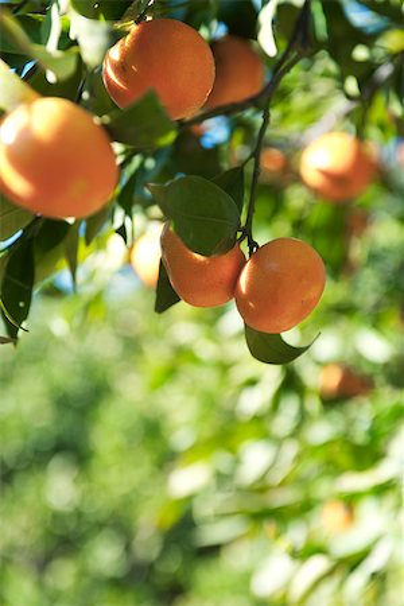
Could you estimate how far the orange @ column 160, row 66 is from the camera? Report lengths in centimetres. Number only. 108.9
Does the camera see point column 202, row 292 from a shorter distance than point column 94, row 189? No
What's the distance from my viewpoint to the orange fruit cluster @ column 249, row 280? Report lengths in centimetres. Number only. 111.5
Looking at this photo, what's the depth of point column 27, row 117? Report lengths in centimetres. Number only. 91.7
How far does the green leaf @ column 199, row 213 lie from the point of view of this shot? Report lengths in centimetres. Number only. 106.2
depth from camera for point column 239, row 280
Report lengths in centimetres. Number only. 113.2
